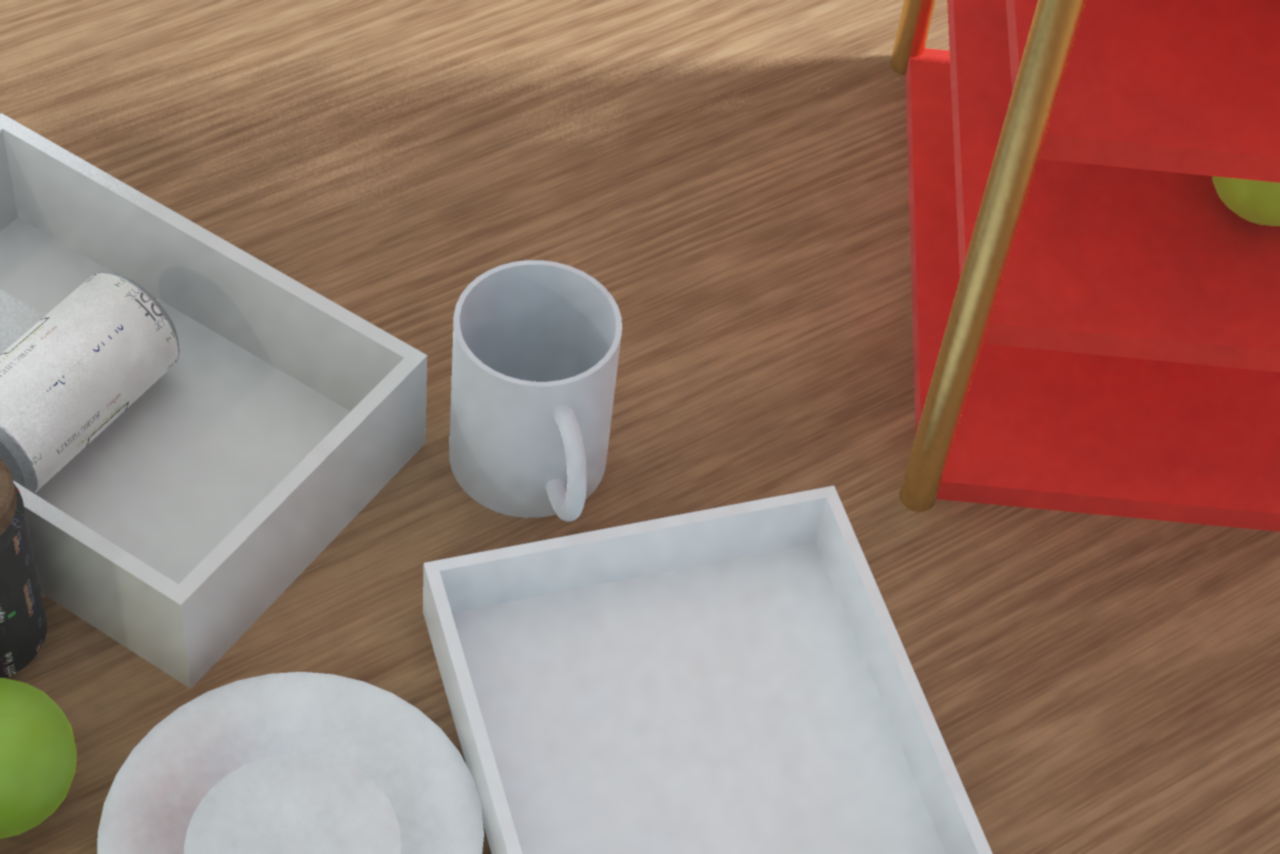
**Question:** How wide does the mug at (531, 423) measure? Use a full sentence.
**Answer:** The mug at (531, 423) measures 0.08 m across.

**Question:** Could you estimate how far the mug at (531, 423) is from the camera? Use a full sentence.
**Answer:** Along the camera's viewing axis, the mug at (531, 423) is 1.20 m out.

**Question:** Give the 3D distance separating the mug at (531, 423) and the can at (79, 373). Reply in plain English.
**Answer:** Straight-line distance, the mug at (531, 423) to the can at (79, 373): 0.24 m.

**Question:** What is the maximum extent of the mug at (531, 423)? Use a full sentence.
**Answer:** Tip to tip, the mug at (531, 423) measures about 0.14 m.

**Question:** the depth at the can at (79, 373)? Use a full sentence.
**Answer:** In camera coordinates, the can at (79, 373) has a depth of 1.22 m.

